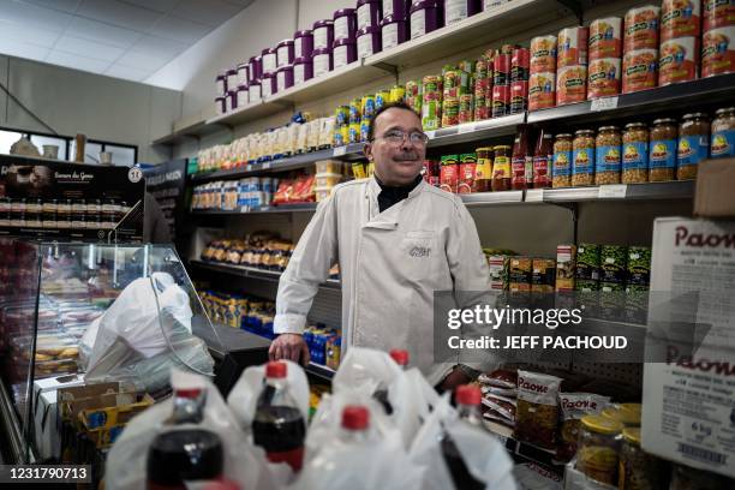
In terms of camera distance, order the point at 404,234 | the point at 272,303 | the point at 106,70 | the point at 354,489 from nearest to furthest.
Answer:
the point at 354,489, the point at 404,234, the point at 272,303, the point at 106,70

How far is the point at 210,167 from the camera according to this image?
15.4 ft

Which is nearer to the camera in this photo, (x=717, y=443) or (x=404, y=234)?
(x=717, y=443)

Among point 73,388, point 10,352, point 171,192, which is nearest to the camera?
point 73,388

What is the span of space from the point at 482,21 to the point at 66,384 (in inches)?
92.0

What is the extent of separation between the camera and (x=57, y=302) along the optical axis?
192 centimetres

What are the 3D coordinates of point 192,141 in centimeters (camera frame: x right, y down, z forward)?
(-227, -135, 633)

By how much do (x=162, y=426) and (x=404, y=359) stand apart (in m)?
0.43

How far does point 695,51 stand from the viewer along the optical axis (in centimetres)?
164

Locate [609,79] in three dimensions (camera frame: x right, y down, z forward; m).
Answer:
(0.91, -0.62, 1.84)

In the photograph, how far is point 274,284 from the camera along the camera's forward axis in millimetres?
4605

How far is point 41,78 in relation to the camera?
5.81 meters

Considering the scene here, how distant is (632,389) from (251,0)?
5.04 m

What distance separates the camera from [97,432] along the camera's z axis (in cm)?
125

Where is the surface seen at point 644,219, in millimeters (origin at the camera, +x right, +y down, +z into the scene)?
(1203, -112, 2115)

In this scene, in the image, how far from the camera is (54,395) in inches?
63.4

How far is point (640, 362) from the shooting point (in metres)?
2.07

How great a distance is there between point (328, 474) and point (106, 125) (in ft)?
22.4

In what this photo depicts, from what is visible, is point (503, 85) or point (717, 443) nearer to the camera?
point (717, 443)

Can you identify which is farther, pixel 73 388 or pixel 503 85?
pixel 503 85

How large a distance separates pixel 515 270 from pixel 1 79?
6.30m

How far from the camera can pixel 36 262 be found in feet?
6.04

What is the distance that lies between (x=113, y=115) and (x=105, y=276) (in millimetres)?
5168
